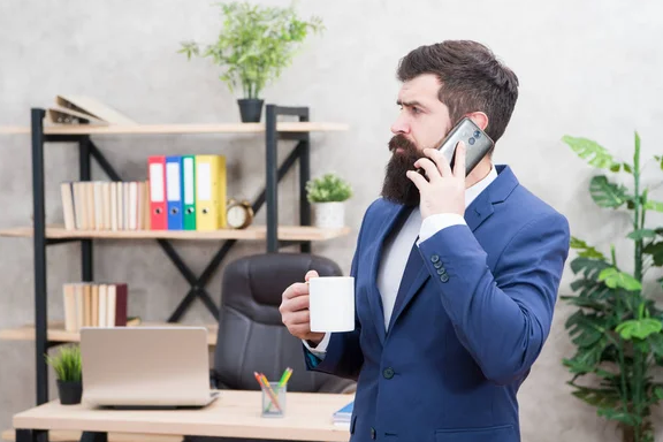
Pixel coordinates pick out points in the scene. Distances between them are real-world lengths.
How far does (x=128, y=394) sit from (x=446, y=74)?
1.58 meters

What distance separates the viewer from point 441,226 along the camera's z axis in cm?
136

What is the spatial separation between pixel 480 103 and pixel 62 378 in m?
1.83

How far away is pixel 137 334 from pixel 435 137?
4.54ft

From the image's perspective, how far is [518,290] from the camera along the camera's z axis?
139 cm

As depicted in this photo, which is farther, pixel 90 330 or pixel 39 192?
pixel 39 192

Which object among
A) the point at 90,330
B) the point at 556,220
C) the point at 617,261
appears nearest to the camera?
the point at 556,220

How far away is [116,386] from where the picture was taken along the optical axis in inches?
105

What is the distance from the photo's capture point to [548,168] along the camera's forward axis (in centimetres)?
379

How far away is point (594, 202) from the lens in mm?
3664

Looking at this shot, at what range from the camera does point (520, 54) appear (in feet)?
12.4

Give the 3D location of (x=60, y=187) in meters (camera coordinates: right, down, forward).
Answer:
(-1.28, -0.16, 4.32)

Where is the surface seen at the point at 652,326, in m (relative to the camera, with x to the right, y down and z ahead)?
(1.18, 0.39, 3.35)

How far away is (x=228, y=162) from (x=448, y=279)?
2.91 m

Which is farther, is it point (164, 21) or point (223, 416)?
point (164, 21)

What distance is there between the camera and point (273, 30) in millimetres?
3854

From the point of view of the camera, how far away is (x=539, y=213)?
1.47 metres

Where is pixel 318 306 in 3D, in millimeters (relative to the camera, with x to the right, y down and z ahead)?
(-22, 145, 1543)

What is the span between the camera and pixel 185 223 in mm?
3843

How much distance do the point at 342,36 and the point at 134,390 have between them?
195 cm

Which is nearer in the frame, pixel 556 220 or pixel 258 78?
pixel 556 220

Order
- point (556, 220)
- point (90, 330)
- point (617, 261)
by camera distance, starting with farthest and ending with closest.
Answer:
point (617, 261), point (90, 330), point (556, 220)

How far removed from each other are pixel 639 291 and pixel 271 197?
1486 millimetres
